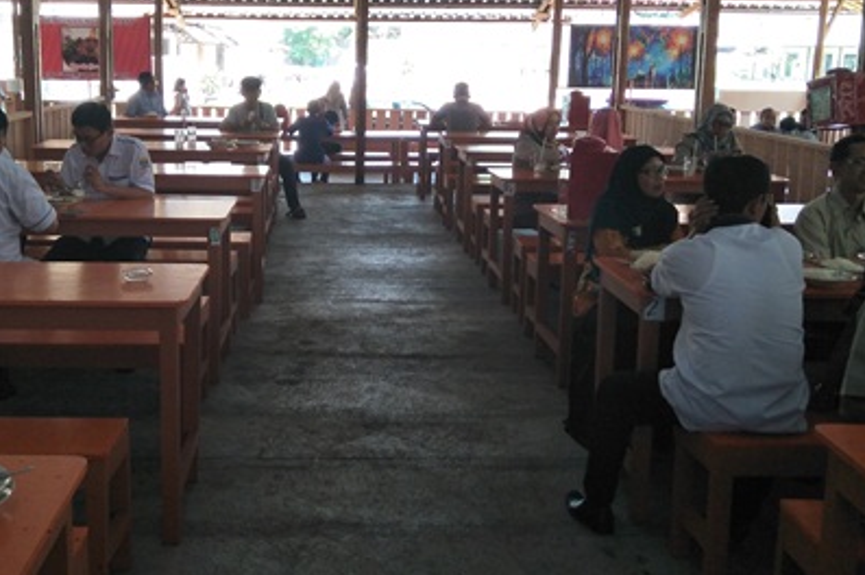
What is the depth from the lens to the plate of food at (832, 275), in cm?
366.2
